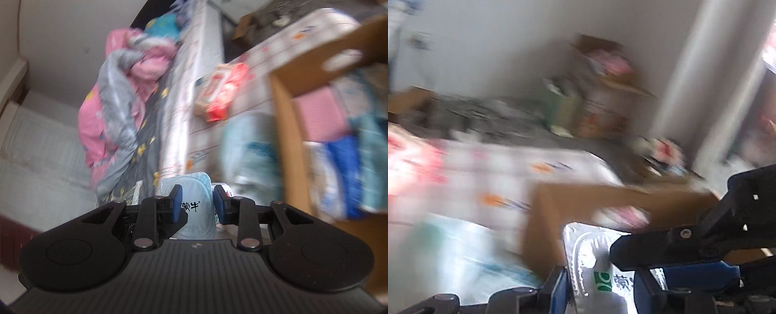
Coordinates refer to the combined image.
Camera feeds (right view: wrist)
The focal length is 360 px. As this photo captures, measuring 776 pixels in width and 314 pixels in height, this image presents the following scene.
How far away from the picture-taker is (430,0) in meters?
1.634

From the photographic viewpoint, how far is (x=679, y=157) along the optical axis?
1762 mm

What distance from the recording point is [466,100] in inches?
75.40

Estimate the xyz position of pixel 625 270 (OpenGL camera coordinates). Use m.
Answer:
(0.018, -0.047, -0.144)

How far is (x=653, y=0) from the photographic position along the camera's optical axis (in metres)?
1.828

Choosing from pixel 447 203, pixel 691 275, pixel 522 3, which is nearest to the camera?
pixel 691 275

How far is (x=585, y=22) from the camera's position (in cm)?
195.7

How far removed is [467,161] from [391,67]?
4.942 ft

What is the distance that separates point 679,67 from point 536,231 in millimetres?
1445

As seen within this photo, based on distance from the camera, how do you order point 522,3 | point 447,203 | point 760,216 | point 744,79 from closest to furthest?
point 760,216 → point 447,203 → point 744,79 → point 522,3

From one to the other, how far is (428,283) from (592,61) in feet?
5.587

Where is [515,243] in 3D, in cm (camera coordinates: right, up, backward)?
(-9.3, -11.8, -47.6)

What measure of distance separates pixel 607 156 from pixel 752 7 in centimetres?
107.7

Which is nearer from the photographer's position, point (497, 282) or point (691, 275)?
point (691, 275)

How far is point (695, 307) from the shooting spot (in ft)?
0.276

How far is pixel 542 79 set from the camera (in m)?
2.069

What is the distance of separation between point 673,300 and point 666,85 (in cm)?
171.7

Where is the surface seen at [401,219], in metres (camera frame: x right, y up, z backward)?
(-0.253, -0.082, -0.450)

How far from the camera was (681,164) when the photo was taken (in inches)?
70.26

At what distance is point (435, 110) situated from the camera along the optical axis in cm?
165.6

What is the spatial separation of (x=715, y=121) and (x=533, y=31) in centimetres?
109.5

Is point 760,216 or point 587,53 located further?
point 587,53
